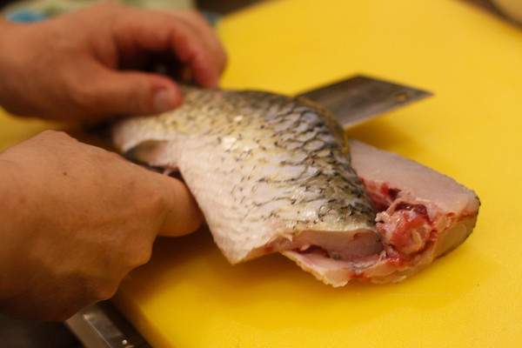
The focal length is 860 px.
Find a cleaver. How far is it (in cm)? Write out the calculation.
Pixel: (364, 97)
Endpoints: (297, 96), (431, 94)
Size in the image = sqrt((431 - 297)^2 + (96 - 94)^2) = 134 px
Actual size ≈ 10.1 cm
Depth = focal length * actual size / size in the image = 860 * 10.1 / 134 = 64.8 cm
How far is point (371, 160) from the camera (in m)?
0.568
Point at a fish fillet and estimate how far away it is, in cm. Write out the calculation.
Pixel: (301, 185)
Endpoints: (118, 123), (460, 243)
Size in the image = sqrt((460 - 118)^2 + (243 - 123)^2) = 362 px
Actual size ≈ 22.3 cm
Depth = focal length * actual size / size in the image = 860 * 22.3 / 362 = 53.0 cm
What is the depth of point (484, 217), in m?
0.560
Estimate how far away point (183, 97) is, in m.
0.661
